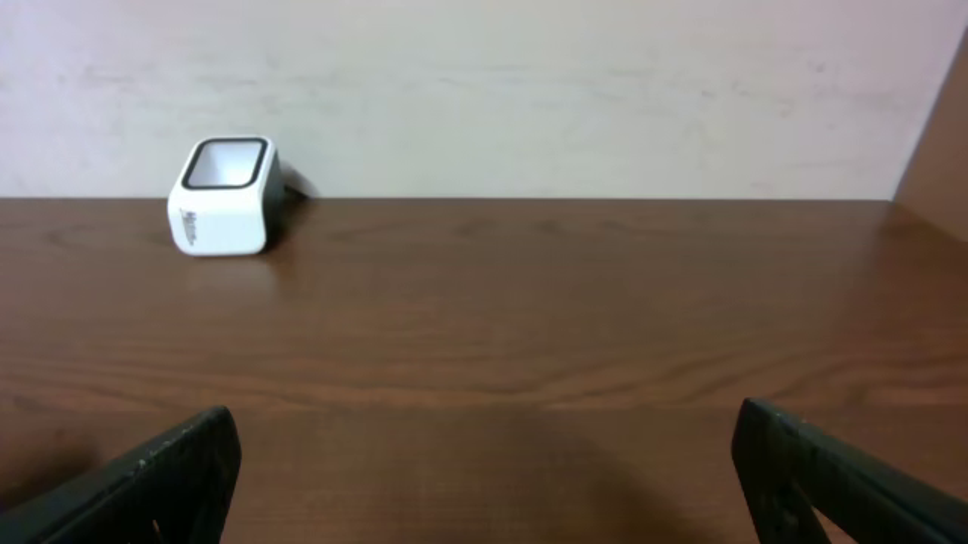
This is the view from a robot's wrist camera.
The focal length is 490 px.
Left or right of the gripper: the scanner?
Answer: Relative to my fingers, the scanner is on my left.
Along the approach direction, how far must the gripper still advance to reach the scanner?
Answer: For the fingertips to be even with the scanner, the arm must advance 37 centimeters.
